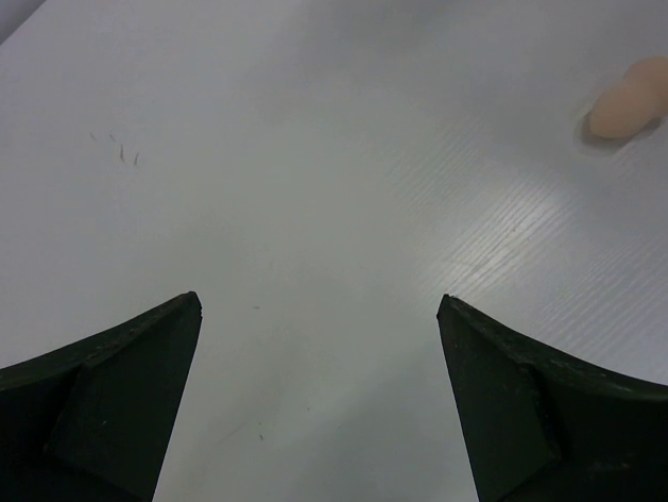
### Tell me if point (357, 471) is nearer to the camera than 60 cm. Reply YES or NO.
YES

### In this picture, how far from the camera is point (192, 427)?
Approximately 31.3 cm

### Let me know the depth of point (469, 78).
Approximately 31.7 cm

